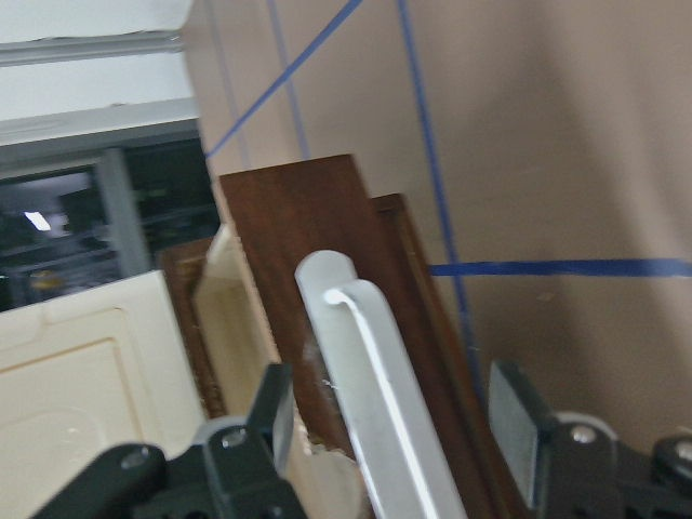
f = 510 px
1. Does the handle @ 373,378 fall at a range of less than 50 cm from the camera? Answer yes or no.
Yes.
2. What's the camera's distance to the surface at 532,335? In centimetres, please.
That's 36.7 cm.
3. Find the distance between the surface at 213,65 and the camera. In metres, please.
Somewhere near 1.029 m.
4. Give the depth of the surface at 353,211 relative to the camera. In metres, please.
Roughly 0.295 m from the viewpoint.
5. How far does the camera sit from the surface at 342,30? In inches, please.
About 19.6 in from the camera.
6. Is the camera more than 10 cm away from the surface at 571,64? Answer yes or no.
Yes.
